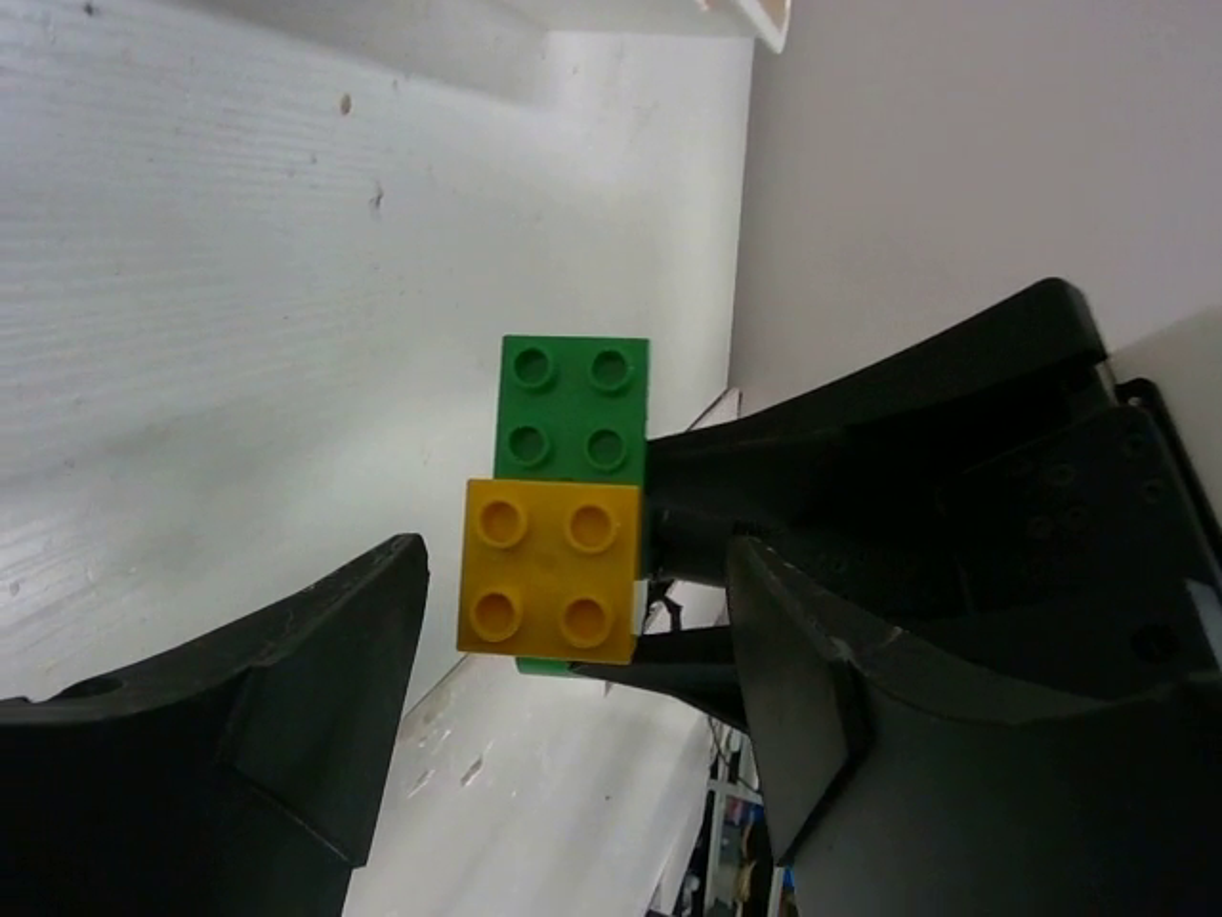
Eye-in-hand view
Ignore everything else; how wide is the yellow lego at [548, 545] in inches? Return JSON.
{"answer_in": 1.2}
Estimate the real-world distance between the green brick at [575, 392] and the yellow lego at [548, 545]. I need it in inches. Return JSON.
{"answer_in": 1.4}
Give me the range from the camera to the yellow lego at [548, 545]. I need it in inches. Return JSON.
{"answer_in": 5.3}
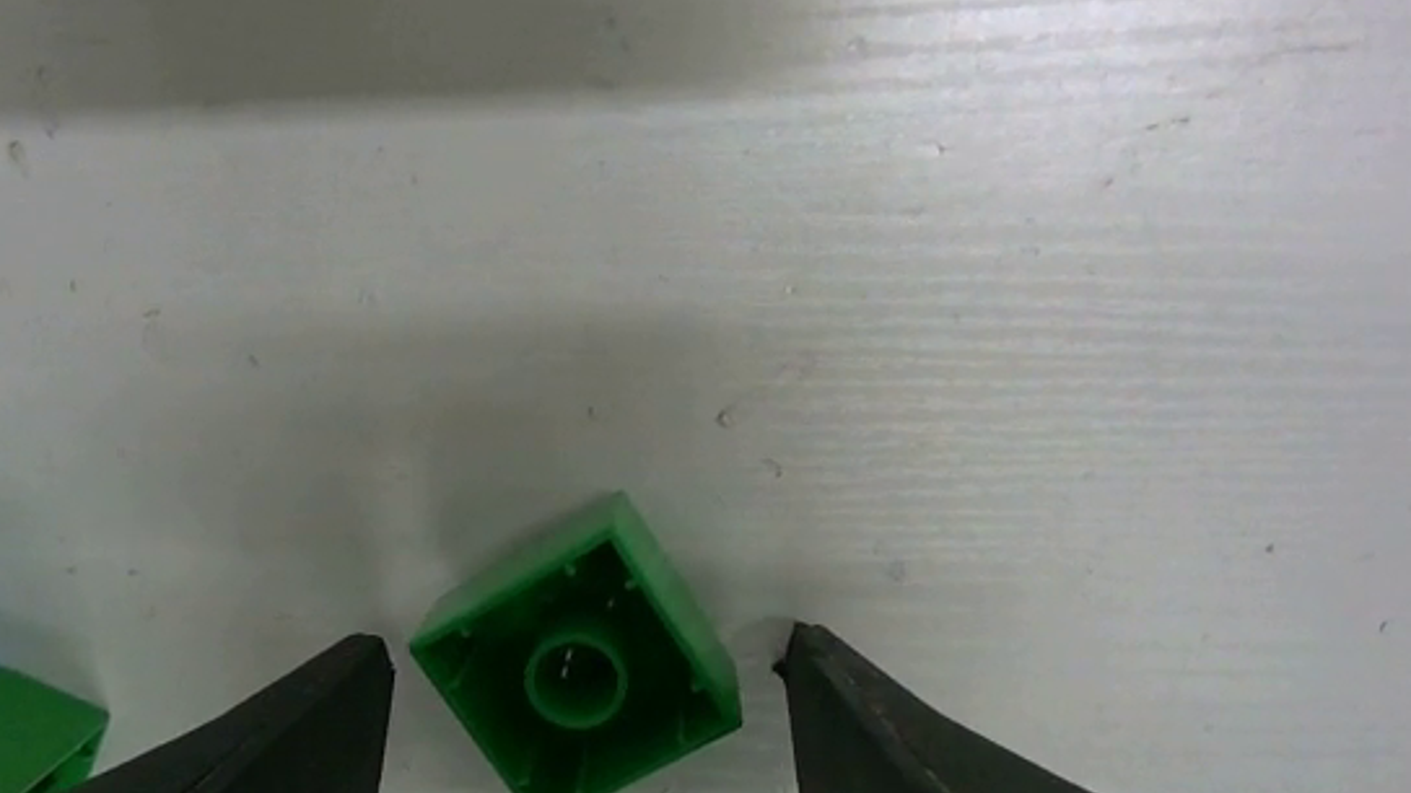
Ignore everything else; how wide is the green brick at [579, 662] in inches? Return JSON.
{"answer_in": 1.4}
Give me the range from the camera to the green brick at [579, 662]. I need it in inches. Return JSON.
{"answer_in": 5.7}
